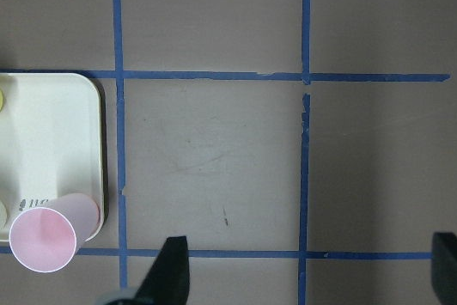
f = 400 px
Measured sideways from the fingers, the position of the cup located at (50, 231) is 11.4 inches to the left.
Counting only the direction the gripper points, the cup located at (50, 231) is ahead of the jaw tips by 12.0 inches.
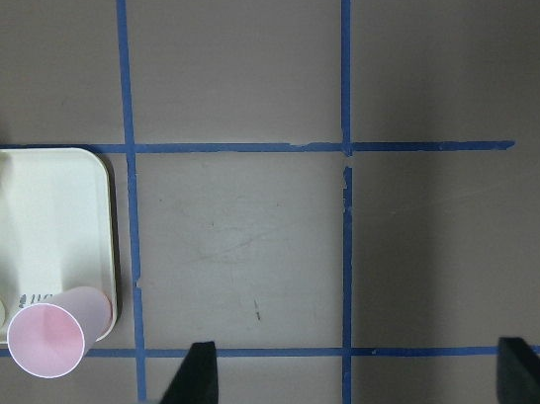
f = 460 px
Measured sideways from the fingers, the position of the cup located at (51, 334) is 11.6 inches to the left.
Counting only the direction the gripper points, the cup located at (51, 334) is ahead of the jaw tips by 11.8 inches.
